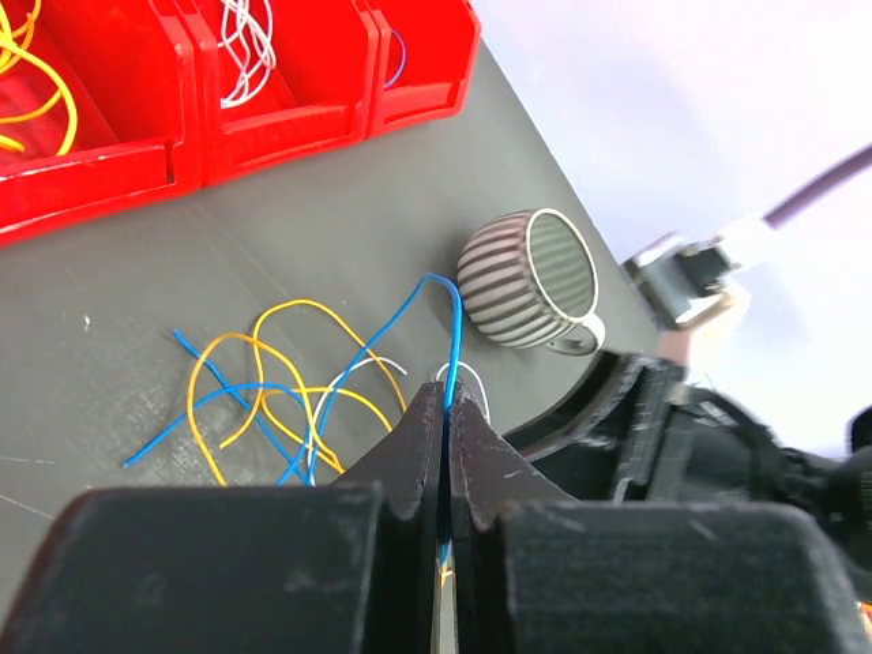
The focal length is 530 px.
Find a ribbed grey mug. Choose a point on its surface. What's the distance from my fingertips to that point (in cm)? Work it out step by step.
Where the fingertips would meet: pixel (446, 396), depth ≈ 14.9 cm
Ribbed grey mug: pixel (527, 285), depth ≈ 35.6 cm
Forward = object depth - fingertip depth = 35.6 - 14.9 = 20.7 cm
Right of the fingertips ≈ 5.6 cm
Down from the fingertips ≈ -4.7 cm
Total distance = √(forward² + right² + down²) = √(20.7² + 5.6² + (-4.7)²) = 22.0 cm
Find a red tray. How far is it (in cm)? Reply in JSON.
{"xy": [123, 53], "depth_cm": 22.8}
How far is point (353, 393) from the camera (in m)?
0.320
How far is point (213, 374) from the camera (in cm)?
26.5
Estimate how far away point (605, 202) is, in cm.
62.4
